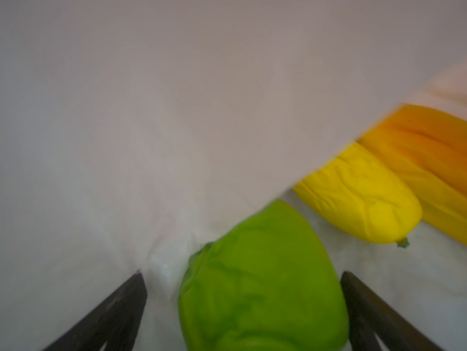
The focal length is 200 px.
Input: Switching this landscape shot to portrait by rotating it 90 degrees to the right, is the yellow fruit near (356,193) above or below the long orange-yellow fruit near (455,163)?
Output: above
Input: In the unaltered camera image, is the long orange-yellow fruit near (455,163) to the right or left of the gripper?
Output: right
Input: Wedging a spacer between the green fruit near (261,297) and the yellow fruit near (356,193), should it be placed just right or left of the green fruit near (261,297) in the image?
Output: right
